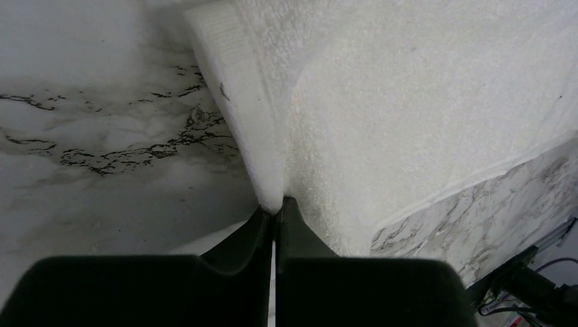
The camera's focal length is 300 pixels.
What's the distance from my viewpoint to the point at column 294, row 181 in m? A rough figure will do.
0.15 m

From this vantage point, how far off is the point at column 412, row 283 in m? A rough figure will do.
0.03 m

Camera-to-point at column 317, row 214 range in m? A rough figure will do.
0.16 m

